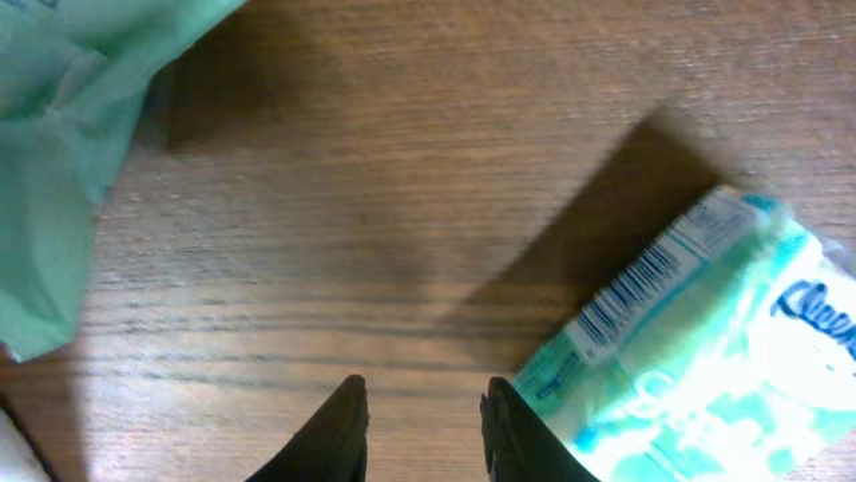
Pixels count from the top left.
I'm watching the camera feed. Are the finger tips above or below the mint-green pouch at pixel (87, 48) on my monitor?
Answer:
Below.
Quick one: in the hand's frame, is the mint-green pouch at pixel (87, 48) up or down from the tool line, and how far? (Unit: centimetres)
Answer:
up 7.0
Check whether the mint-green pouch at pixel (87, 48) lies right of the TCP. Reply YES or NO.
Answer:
NO.
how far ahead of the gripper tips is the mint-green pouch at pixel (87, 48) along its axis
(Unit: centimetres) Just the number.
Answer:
0.6
